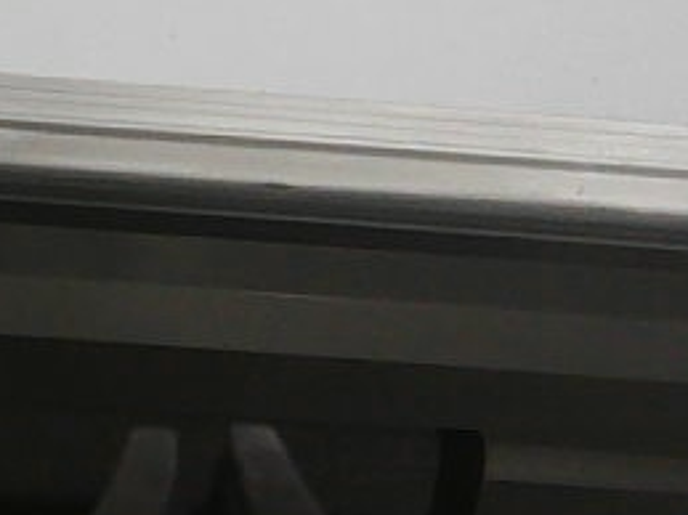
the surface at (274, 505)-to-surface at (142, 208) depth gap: 14cm
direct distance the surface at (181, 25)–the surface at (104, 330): 7cm
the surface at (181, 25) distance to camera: 24cm
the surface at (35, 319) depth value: 27cm
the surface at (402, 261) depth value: 26cm
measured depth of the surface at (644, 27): 26cm
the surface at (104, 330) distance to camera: 28cm
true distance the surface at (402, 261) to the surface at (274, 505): 16cm
